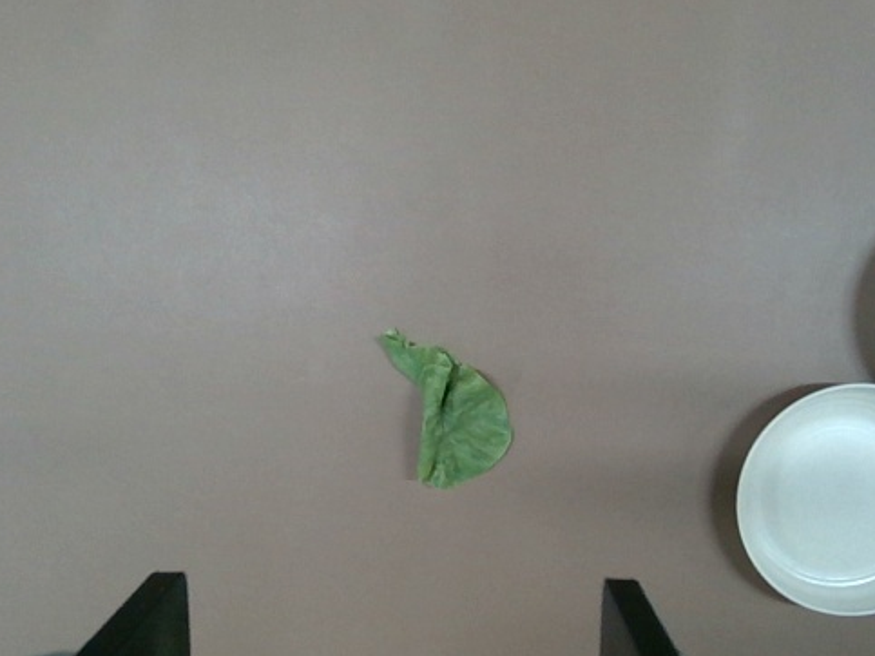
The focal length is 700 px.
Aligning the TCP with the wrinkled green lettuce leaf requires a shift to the right.
